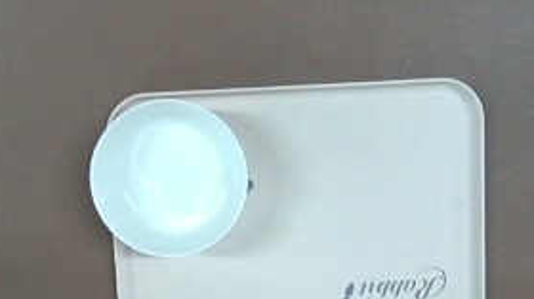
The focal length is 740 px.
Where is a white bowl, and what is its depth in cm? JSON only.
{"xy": [170, 176], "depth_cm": 59.4}
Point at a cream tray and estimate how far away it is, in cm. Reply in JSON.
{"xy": [407, 164], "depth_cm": 60.8}
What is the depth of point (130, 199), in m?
0.589
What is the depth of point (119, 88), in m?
0.604
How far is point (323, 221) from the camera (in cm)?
61.6
